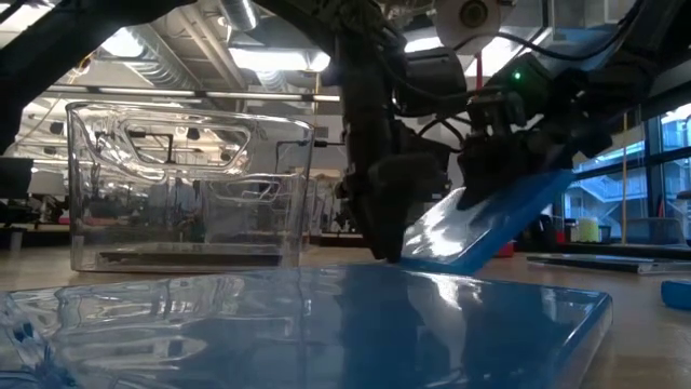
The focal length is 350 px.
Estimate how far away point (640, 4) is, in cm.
41.4
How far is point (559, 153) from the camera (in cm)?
37.5
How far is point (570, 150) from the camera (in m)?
0.38
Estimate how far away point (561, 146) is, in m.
0.38
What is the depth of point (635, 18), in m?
0.40
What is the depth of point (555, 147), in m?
0.37
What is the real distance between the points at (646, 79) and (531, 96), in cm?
11.4
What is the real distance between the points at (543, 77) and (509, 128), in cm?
11.8
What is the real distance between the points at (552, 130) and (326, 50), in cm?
26.9
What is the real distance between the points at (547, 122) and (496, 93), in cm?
9.1
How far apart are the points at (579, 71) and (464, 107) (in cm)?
14.2
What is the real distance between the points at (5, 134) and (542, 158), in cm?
57.9
